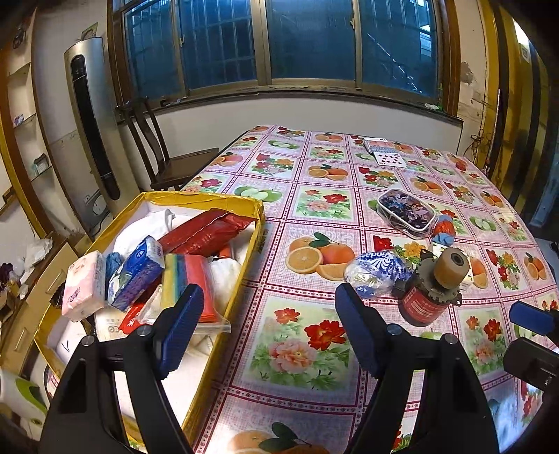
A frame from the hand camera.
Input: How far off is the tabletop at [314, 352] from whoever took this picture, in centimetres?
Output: 17.8 centimetres
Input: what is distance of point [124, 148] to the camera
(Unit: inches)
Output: 63.6 inches
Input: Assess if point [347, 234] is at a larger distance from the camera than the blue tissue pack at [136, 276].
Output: Yes
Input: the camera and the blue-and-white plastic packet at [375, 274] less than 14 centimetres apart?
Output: No
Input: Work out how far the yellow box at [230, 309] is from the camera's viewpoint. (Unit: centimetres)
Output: 17.5 centimetres
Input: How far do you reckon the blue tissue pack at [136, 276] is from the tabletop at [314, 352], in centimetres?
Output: 18.1 centimetres
